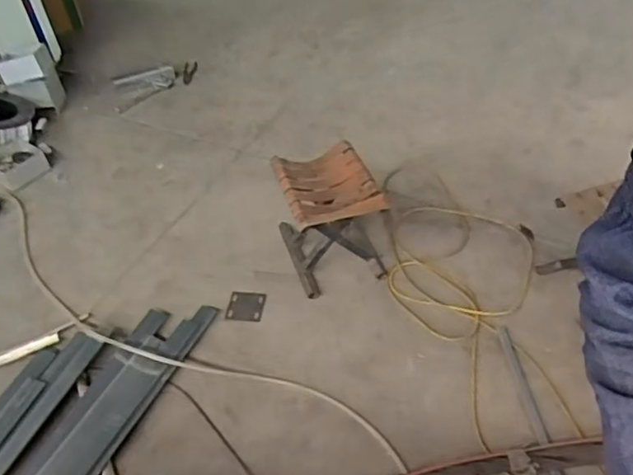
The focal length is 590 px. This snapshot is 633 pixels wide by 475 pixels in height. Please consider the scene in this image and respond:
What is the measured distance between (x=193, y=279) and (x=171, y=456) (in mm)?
566

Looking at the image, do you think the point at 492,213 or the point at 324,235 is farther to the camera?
the point at 492,213

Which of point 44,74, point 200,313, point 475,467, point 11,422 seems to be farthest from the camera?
point 44,74

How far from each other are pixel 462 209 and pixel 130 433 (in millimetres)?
1242

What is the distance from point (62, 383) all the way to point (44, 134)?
1.32 m

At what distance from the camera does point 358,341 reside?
160.2cm

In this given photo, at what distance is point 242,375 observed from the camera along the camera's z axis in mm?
1531

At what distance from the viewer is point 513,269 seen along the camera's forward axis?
177.8cm

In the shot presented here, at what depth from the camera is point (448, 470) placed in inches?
51.15

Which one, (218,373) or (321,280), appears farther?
(321,280)

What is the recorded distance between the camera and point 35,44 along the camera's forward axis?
2.60m

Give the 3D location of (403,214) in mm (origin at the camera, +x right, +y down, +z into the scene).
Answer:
(289, -75, 1959)

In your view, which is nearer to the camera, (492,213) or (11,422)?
(11,422)

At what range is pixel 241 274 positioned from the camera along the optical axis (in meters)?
1.83

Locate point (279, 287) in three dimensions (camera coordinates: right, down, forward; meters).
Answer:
(-0.108, 0.148, 1.755)

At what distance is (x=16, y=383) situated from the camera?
4.991 ft

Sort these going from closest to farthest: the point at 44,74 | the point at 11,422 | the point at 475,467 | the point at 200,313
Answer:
the point at 475,467 < the point at 11,422 < the point at 200,313 < the point at 44,74

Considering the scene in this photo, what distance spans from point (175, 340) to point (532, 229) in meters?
1.18

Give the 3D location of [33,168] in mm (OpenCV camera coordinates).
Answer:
(-1090, -265, 2290)

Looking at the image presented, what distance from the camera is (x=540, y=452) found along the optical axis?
4.344ft

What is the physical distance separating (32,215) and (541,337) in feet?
5.52

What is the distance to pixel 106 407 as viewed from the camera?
4.745ft

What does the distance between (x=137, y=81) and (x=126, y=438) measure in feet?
6.01
